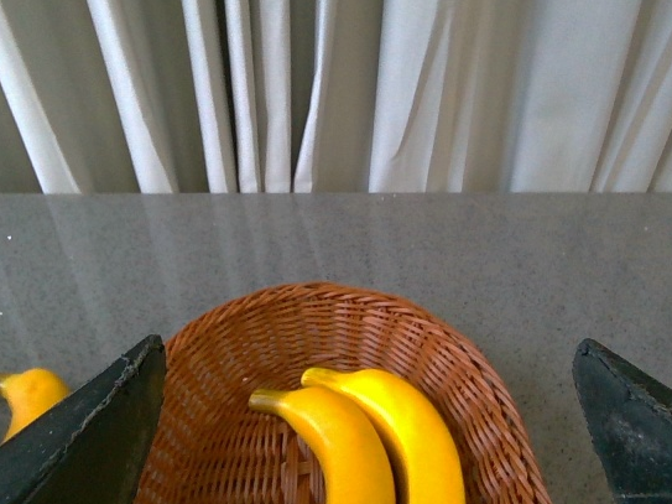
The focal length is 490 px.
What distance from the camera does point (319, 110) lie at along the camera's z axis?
589mm

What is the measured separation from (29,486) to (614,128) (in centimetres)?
67.2

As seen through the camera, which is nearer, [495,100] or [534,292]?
[534,292]

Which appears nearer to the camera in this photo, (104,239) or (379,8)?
(379,8)

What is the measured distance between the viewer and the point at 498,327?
1.462 ft

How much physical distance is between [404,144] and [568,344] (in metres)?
0.301

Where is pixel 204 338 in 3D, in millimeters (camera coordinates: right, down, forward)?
(-94, 62, 353)

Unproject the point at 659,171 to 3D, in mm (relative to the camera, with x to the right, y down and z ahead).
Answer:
(417, -104, 634)

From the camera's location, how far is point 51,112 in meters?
0.608

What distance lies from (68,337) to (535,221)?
52.1 cm

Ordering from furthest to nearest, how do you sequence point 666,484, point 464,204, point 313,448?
1. point 464,204
2. point 313,448
3. point 666,484

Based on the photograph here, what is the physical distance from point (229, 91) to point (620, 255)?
494 millimetres

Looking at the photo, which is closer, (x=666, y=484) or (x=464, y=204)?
(x=666, y=484)

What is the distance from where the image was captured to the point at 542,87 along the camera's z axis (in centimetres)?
56.9

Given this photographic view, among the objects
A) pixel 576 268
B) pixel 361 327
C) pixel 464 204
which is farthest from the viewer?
pixel 464 204

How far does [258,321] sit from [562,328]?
0.891 ft

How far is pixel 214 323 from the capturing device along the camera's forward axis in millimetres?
358

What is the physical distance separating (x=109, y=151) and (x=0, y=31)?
0.614 ft

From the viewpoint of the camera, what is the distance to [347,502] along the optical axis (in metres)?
0.259

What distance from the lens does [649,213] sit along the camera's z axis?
2.009 feet

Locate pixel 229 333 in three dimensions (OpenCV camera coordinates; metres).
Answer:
(-0.079, 0.061, 0.367)

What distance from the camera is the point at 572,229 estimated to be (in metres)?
0.580

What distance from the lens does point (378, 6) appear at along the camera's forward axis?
0.537m
